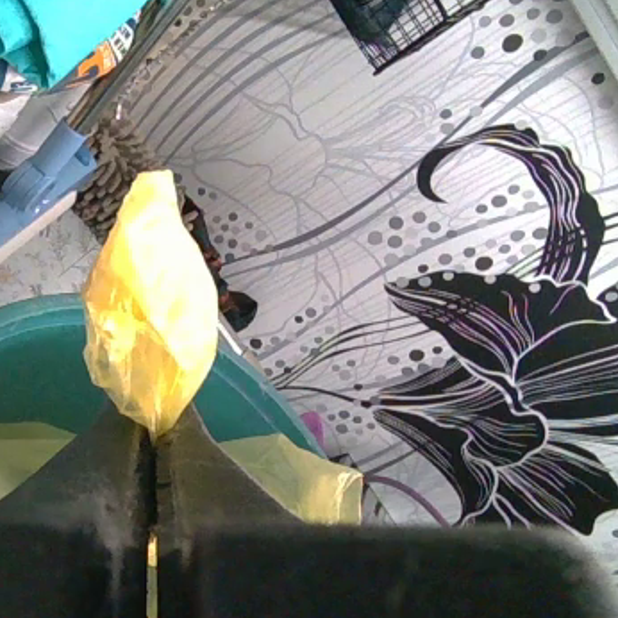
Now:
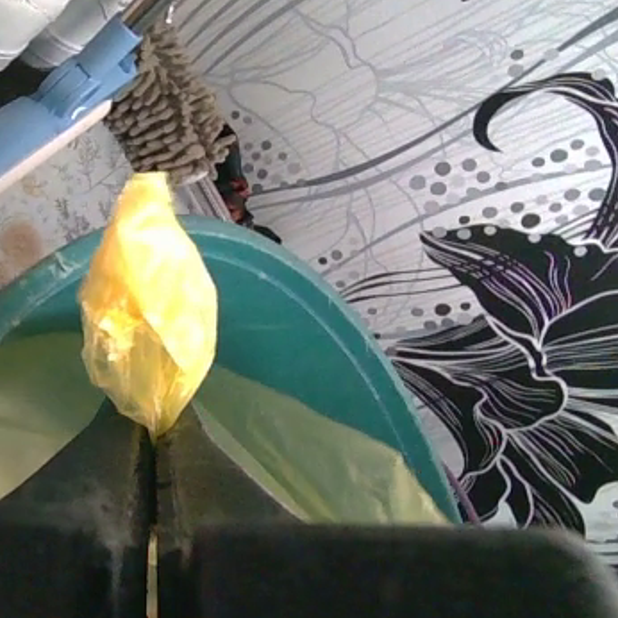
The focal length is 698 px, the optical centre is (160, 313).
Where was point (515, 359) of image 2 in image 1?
[492, 397]
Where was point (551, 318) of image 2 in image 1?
[519, 354]
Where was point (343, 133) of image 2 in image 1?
[301, 198]
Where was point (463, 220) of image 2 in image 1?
[422, 269]
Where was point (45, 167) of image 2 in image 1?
[18, 256]
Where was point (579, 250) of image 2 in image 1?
[533, 287]
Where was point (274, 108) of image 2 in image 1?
[235, 182]
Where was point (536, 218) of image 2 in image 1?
[489, 261]
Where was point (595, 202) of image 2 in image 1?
[540, 241]
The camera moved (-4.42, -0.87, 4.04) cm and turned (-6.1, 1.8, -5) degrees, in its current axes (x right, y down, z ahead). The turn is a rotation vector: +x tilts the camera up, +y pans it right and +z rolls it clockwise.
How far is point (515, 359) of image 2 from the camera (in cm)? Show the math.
Same point in image 1: (492, 397)
Lens distortion: small
Without the rotation = (492, 397) rotated by (6.1, -1.8, 5) degrees = (458, 349)
Parallax in x = 458 - 515 = -57 px
Pixels from centre = 458 - 160 = 298 px
Depth = (focal length * move right - pixels from centre * move ahead) / parallax = (698 * (-4.42) - 298 * 4.04) / (-57) = (-3085.16 - 1203.92) / (-57) = -4289.08 / (-57) = 75.2 cm
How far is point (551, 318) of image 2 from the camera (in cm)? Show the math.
Same point in image 1: (519, 354)
Lens distortion: small
Without the rotation = (519, 354) rotated by (6.1, -1.8, 5) degrees = (489, 309)
Parallax in x = 489 - 551 = -62 px
Pixels from centre = 489 - 160 = 329 px
Depth = (focal length * move right - pixels from centre * move ahead) / parallax = (698 * (-4.42) - 329 * 4.04) / (-62) = (-3085.16 - 1329.16) / (-62) = -4414.32 / (-62) = 71.2 cm
